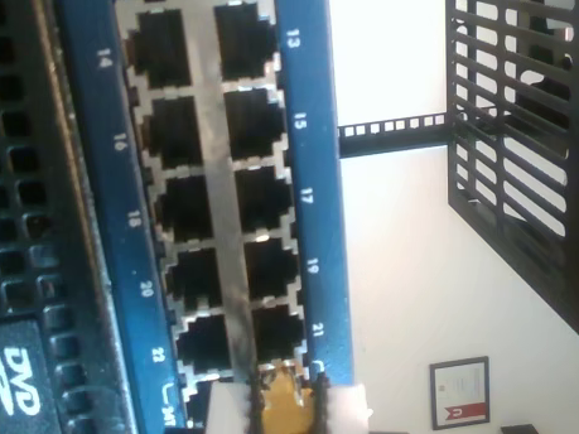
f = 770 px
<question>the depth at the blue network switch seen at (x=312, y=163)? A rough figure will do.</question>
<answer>14 cm</answer>
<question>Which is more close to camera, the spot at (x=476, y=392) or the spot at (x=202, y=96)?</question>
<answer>The spot at (x=202, y=96)</answer>
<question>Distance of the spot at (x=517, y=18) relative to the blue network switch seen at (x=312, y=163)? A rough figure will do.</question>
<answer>32 cm</answer>
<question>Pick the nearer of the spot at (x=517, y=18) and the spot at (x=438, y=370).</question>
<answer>The spot at (x=517, y=18)</answer>
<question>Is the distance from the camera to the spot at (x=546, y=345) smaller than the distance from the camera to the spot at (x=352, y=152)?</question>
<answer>No</answer>
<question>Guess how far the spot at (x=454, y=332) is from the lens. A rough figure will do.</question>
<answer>299 cm</answer>
